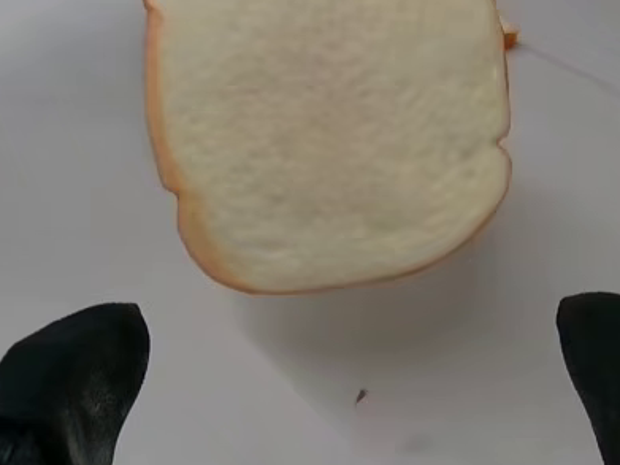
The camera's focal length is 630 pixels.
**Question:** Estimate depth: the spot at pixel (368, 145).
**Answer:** It's about 182 millimeters away.

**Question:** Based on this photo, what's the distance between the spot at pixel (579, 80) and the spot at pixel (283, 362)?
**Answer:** They're about 237 millimeters apart.

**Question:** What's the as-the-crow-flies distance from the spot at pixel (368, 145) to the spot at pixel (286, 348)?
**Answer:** About 93 millimeters apart.

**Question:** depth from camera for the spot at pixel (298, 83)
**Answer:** Approximately 186 millimeters.

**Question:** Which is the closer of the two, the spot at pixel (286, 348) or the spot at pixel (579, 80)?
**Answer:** That would be the spot at pixel (286, 348).

